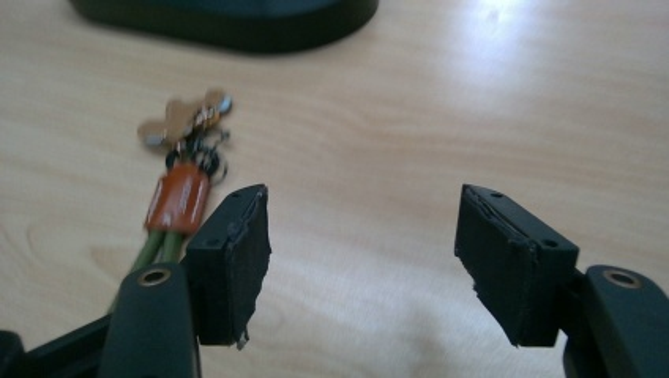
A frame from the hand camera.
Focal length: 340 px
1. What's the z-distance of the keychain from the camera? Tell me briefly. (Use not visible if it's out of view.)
Roughly 164 mm.
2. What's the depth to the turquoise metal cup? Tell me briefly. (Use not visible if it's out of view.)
not visible
